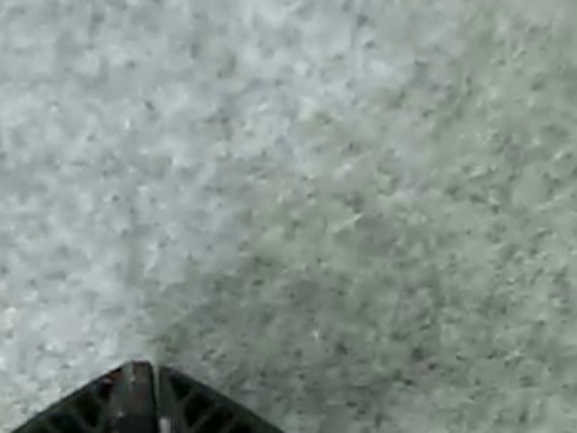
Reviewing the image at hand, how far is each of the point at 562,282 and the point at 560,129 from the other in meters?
0.022

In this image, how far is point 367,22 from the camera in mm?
115

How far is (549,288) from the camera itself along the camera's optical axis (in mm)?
127

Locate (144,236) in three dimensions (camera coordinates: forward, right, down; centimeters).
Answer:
(11.8, -2.0, 0.3)

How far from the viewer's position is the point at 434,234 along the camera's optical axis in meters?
0.123

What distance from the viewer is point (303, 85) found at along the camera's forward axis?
0.116 meters

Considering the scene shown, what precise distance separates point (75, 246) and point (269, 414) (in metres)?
0.038

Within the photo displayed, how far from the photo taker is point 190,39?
0.367ft

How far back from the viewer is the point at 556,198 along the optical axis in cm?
12.4

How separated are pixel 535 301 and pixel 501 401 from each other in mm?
16

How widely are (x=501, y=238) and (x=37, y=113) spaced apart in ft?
0.213

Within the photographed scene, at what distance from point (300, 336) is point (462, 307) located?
23 millimetres

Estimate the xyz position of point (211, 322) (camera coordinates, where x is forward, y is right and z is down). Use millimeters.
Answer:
(122, -11, 15)

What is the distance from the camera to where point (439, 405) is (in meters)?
0.130

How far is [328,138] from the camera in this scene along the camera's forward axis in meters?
0.117

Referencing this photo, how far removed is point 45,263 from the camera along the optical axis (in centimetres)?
11.7

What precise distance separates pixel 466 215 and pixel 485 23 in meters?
0.025

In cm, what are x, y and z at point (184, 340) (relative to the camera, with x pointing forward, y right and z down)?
(12.2, -1.5, 1.8)
